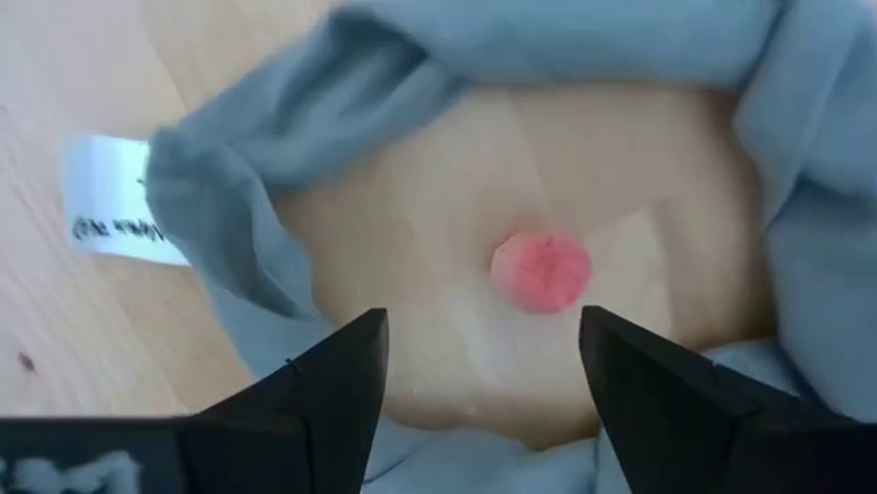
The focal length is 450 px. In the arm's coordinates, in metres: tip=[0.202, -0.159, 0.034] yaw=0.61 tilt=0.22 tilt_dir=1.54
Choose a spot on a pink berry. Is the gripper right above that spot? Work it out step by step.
Pink berry: at (541, 271)
Going straight down, the gripper lands at: (451, 278)
Error right in the picture ≈ 0.026 m
Error up in the picture ≈ 0.006 m
Picture right, in the arm's axes = (cos(yaw), sin(yaw)) = (cos(0.61), sin(0.61)) = (0.820, 0.573)
Picture up, in the arm's axes = (-sin(yaw), cos(yaw)) = (-0.573, 0.820)
Move = error right × picture right + error up × picture up = 0.026 × (0.820, 0.573) + 0.006 × (-0.573, 0.820) = (0.018, 0.020) m
Goal = tip + move = (0.202, -0.159) + (0.018, 0.020) = (0.220, -0.139) m
Distance to move = √(0.018² + 0.020²) = 0.027 m
Lined up (within 0.02 m)? 0.027 ≥ 0.02, so no
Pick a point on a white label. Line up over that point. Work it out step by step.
White label: at (117, 220)
Going straight down, the gripper lands at: (451, 278)
Error right in the picture ≈ -0.103 m
Error up in the picture ≈ 0.023 m
Picture right, in the arm's axes = (cos(yaw), sin(yaw)) = (cos(0.61), sin(0.61)) = (0.820, 0.573)
Picture up, in the arm's axes = (-sin(yaw), cos(yaw)) = (-0.573, 0.820)
Move = error right × picture right + error up × picture up = -0.103 × (0.820, 0.573) + 0.023 × (-0.573, 0.820) = (-0.098, -0.040) m
Goal = tip + move = (0.202, -0.159) + (-0.098, -0.040) = (0.104, -0.199) m
Distance to move = √((-0.098)² + (-0.040)²) = 0.106 m
Already lined up (within 0.02 m)? 0.106 ≥ 0.02, so no
